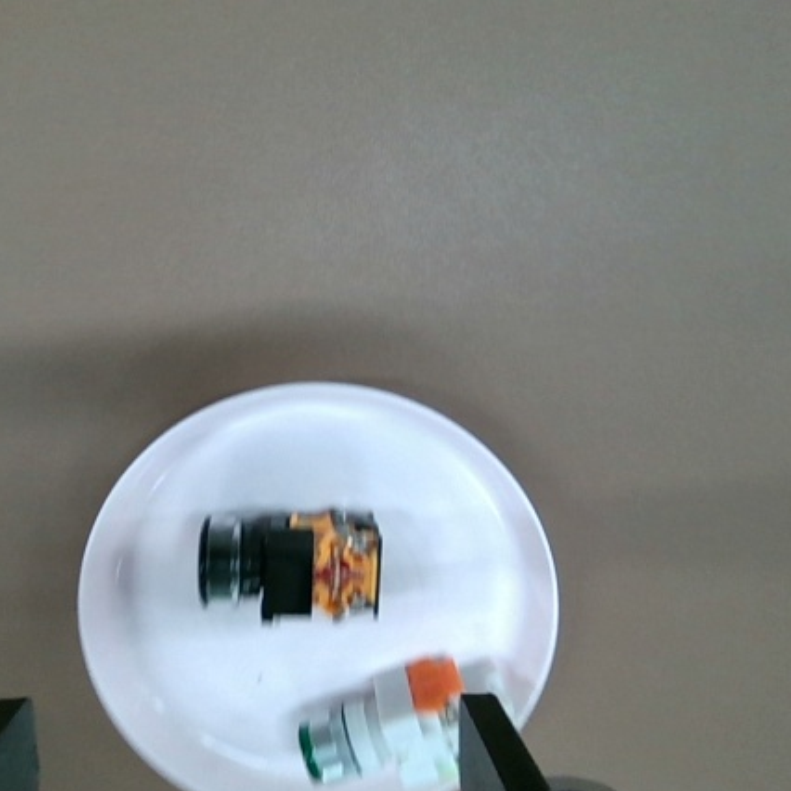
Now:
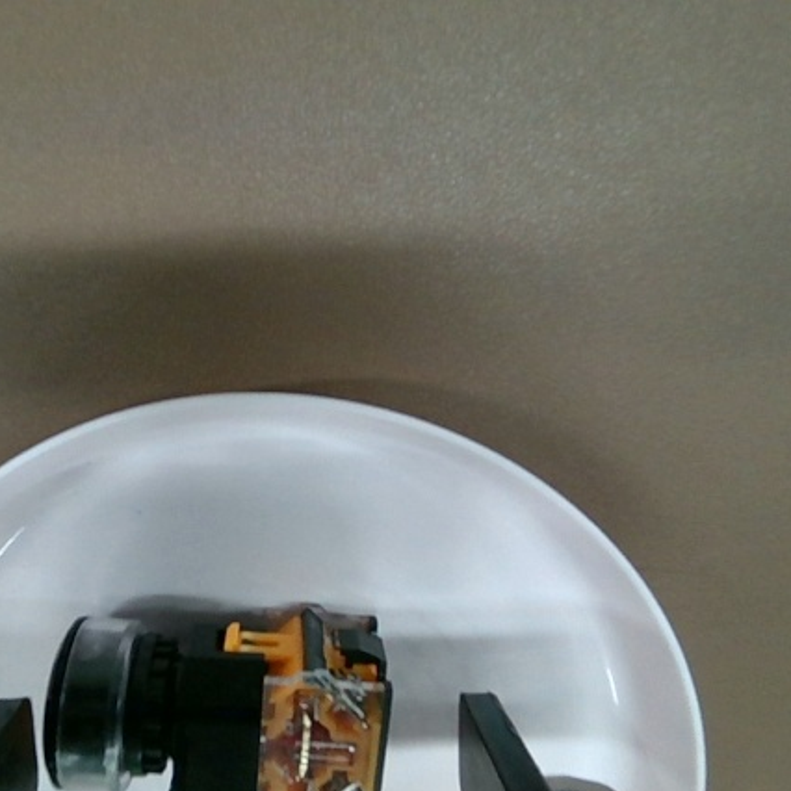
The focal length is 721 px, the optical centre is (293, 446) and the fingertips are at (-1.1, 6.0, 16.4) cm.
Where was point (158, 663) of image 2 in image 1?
[255, 536]
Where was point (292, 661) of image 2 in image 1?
[328, 529]
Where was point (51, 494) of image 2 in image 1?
[184, 452]
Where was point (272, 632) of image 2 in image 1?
[315, 517]
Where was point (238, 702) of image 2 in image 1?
[299, 548]
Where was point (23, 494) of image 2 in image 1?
[173, 450]
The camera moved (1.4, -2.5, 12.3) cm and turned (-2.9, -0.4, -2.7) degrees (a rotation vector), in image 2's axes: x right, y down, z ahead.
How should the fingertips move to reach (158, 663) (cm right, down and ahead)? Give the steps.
In image 1: (255, 536)
Lens distortion: small
Corrected for the turn = (255, 536) rotated by (2.9, 0.4, 2.7) degrees = (257, 497)
Parallax in y = 497 − 663 = -166 px
Pixels from centre = 497 − 446 = 51 px
Depth = (focal length × move down − pixels from centre × move ahead) / parallax = (721 × (-2.5) − 51 × 12.3) / (-166) = (-1802.5 − 627.3) / (-166) = -2429.8 / (-166) = 14.6 cm
Right of the camera = (x − centre x) × depth / focal length = (158 − 293) × 14.6 / 721 = -2.7 cm
Down from the camera = (y − centre y) × depth / focal length = (663 − 446) × 14.6 / 721 = 4.4 cm
Offset = (right, down, depth) − fingertips = (-2.7, 4.4, 14.6) − (-1.1, 6.0, 16.4) = (-1.6, -1.6, -1.8) cm
Would the fingertips close on that exact spot? maybe
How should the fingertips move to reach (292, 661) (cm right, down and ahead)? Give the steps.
In image 1: (328, 529)
Lens distortion: small
Corrected for the turn = (328, 529) rotated by (2.9, 0.4, 2.7) degrees = (330, 494)
Parallax in y = 494 − 661 = -167 px
Pixels from centre = 494 − 446 = 48 px
Depth = (focal length × move down − pixels from centre × move ahead) / parallax = (721 × (-2.5) − 48 × 12.3) / (-167) = (-1802.5 − 590.4) / (-167) = -2392.9 / (-167) = 14.3 cm
Right of the camera = (x − centre x) × depth / focal length = (292 − 293) × 14.3 / 721 = 0.0 cm
Down from the camera = (y − centre y) × depth / focal length = (661 − 446) × 14.3 / 721 = 4.3 cm
Offset = (right, down, depth) − fingertips = (0.0, 4.3, 14.3) − (-1.1, 6.0, 16.4) = (1.1, -1.7, -2.1) cm
Would the fingertips close on that exact spot? no
